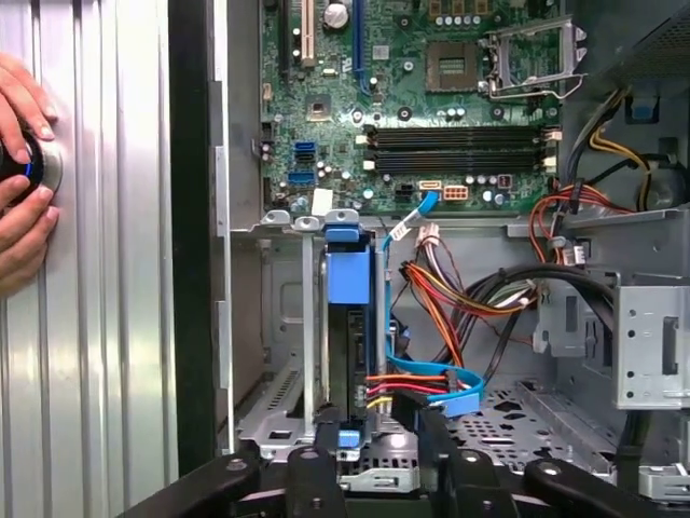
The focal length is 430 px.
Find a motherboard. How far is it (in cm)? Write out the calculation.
Position in the image: (382, 116)
Opposite edges: (262, 107), (559, 107)
Size in pixels = 559 - 262 = 297 px
Real size ~ 24.4 cm
Depth = focal length * real size / size in pixels = 430 * 24.4 / 297 = 35.3 cm
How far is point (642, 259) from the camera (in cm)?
24.0
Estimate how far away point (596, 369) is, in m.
0.29
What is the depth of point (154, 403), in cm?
39.3
